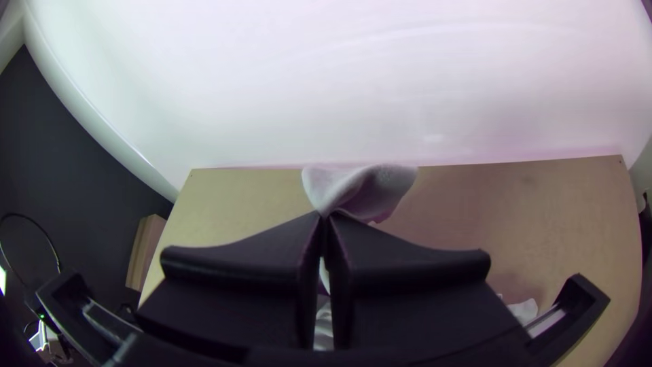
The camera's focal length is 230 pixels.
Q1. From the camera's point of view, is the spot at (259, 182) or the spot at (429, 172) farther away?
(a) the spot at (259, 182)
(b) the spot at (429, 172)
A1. (a) the spot at (259, 182)

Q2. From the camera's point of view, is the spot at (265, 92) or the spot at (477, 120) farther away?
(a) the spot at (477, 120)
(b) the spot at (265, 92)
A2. (b) the spot at (265, 92)

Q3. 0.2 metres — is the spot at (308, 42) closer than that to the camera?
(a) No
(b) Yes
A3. (a) No

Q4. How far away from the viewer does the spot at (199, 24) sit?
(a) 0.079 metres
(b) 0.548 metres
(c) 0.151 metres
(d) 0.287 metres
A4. (d) 0.287 metres

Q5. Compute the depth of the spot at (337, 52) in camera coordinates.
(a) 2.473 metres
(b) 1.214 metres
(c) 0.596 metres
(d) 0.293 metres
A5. (d) 0.293 metres

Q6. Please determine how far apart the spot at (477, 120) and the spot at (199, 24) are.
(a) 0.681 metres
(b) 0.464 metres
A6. (b) 0.464 metres

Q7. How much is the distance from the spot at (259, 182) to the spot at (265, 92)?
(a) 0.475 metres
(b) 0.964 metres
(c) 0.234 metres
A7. (c) 0.234 metres

